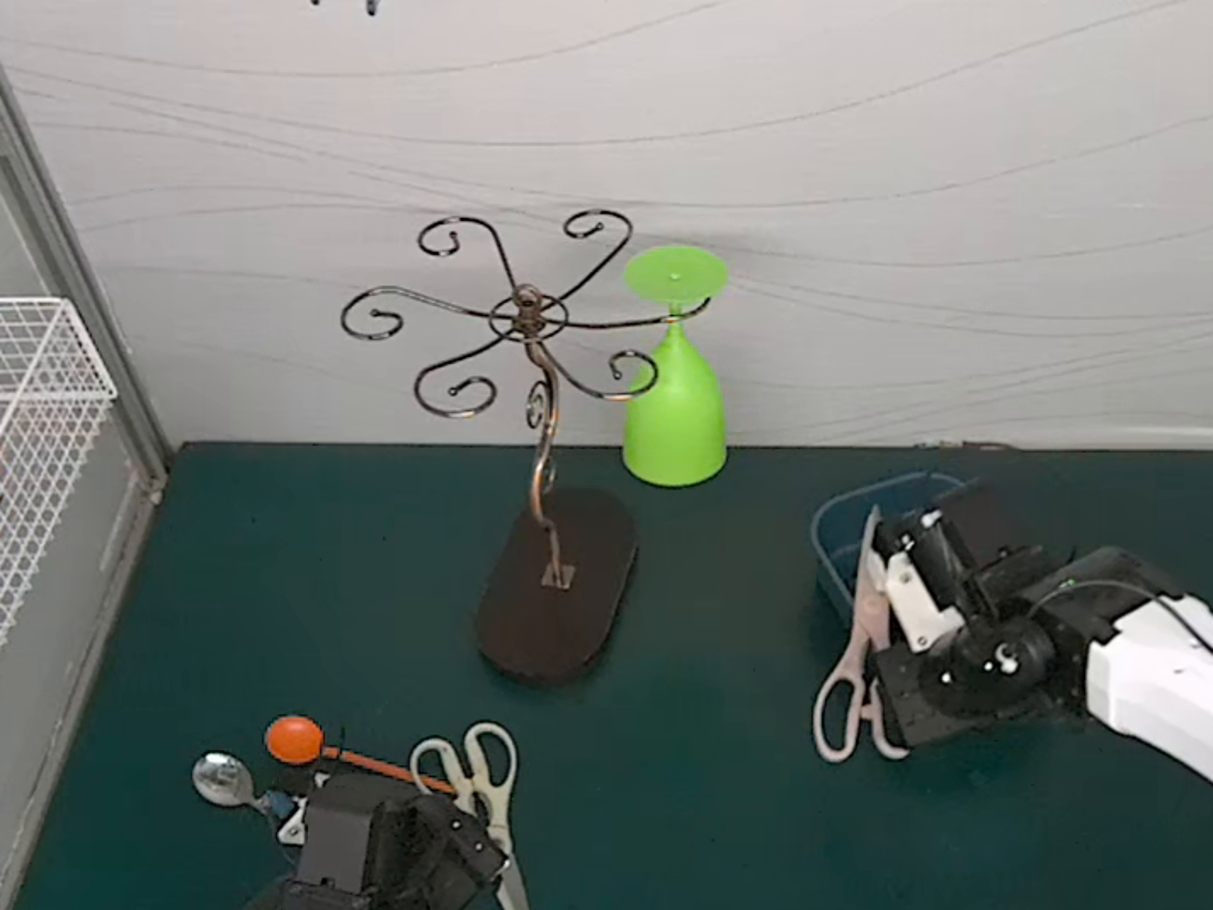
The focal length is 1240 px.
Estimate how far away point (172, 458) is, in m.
1.24
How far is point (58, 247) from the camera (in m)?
1.04
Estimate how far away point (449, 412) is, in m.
0.80
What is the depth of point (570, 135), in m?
0.99
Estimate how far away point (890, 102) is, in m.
0.98
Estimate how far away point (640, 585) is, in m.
1.15
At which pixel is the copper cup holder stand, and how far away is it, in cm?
(555, 602), 110.8 cm
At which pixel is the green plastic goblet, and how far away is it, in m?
(676, 407), 0.945 m
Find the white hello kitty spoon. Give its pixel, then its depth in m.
(223, 779), 0.988 m
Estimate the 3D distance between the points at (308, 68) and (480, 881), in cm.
62.5
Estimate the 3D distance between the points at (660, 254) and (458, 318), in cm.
15.5
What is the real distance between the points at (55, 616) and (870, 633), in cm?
75.5
